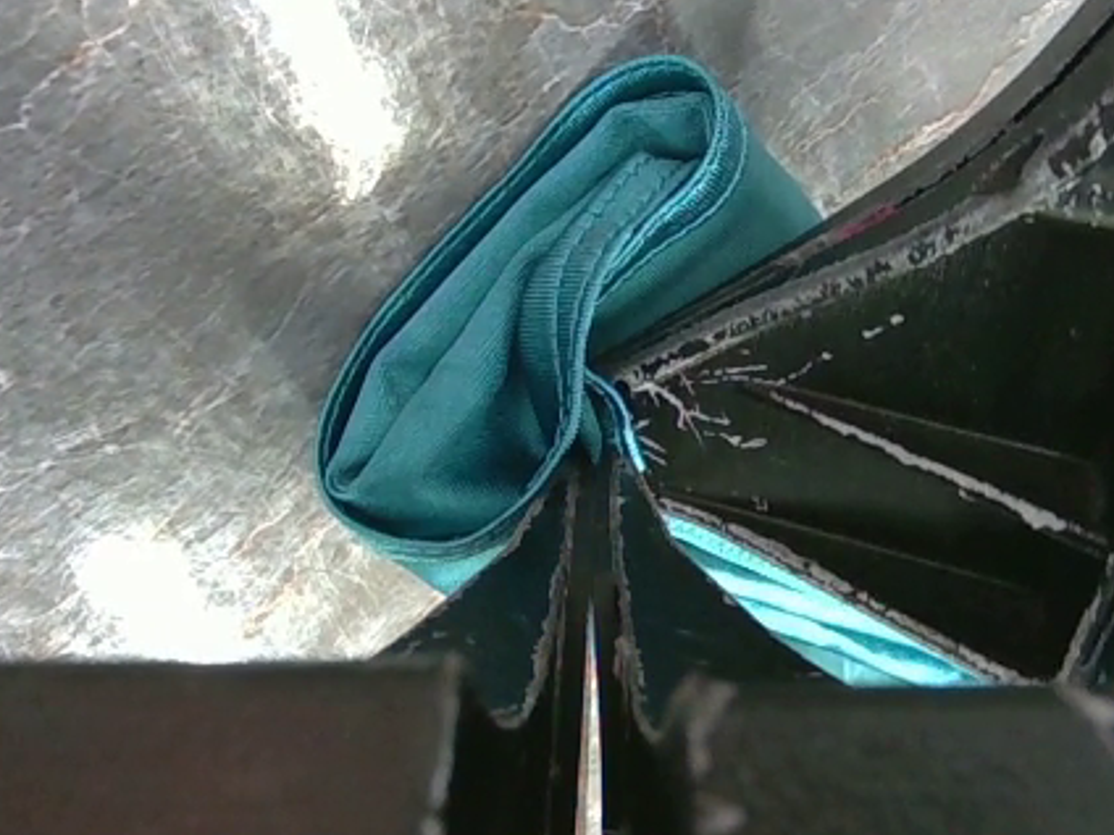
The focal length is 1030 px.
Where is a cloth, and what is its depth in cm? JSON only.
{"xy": [647, 198], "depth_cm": 13.9}
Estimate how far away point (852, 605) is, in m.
0.133
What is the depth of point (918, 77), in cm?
18.1
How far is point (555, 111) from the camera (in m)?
0.141
